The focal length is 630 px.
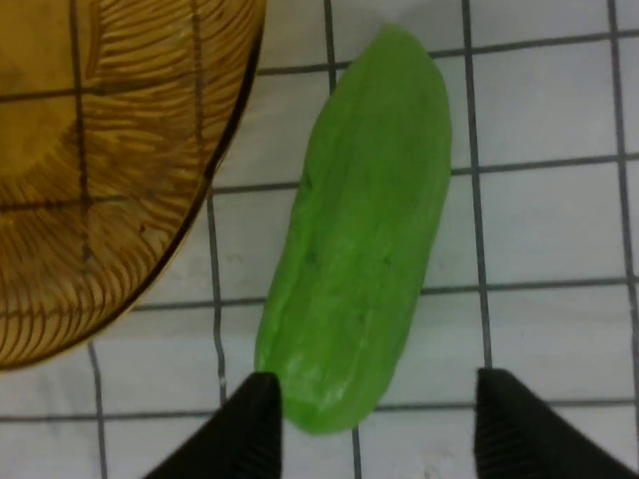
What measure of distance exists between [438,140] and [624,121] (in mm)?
71

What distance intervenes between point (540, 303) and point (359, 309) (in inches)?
2.87

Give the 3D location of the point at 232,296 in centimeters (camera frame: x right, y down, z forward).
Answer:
(-3.2, 2.1, 23.5)

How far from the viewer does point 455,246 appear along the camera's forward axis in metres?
0.221

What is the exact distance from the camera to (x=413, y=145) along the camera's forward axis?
18.8cm

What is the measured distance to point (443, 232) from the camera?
22.2 centimetres

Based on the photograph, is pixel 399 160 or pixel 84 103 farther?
pixel 84 103

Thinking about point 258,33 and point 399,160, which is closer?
point 399,160

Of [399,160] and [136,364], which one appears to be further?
[136,364]

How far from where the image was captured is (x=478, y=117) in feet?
0.725

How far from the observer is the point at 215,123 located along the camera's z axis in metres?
0.223

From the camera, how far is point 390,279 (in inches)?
7.27

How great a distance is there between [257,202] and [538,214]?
0.329 feet

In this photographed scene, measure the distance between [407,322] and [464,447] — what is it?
0.058 metres

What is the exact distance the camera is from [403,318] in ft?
0.631

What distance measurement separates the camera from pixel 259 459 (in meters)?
0.098

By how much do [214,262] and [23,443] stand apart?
0.103 m

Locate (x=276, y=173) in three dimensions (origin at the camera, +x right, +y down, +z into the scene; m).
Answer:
(-0.015, -0.024, 0.233)

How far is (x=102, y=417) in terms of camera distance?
0.243 metres

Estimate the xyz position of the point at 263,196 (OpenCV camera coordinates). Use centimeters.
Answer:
(-2.0, -1.6, 23.3)
